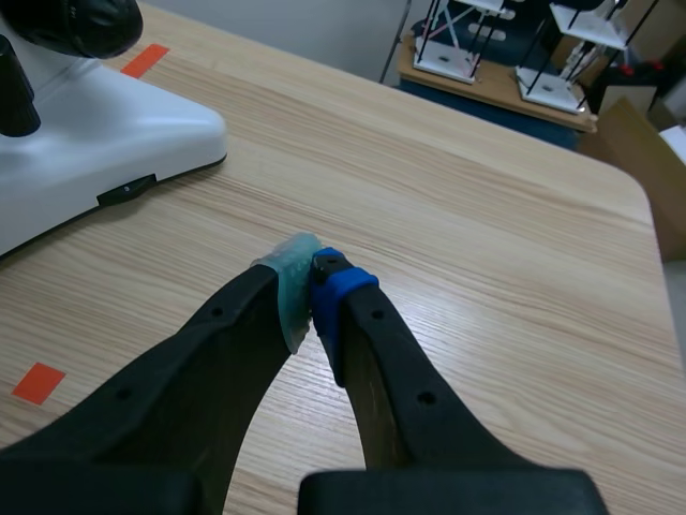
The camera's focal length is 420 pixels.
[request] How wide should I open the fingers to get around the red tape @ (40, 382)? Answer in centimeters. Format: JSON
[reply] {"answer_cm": 2.0}
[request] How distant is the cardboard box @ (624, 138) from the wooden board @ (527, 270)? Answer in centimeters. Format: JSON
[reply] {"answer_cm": 129.8}
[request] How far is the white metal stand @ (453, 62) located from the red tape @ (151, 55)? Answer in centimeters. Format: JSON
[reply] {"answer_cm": 83.7}
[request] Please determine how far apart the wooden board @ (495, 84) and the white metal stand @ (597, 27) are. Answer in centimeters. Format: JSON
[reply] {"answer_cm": 24.4}
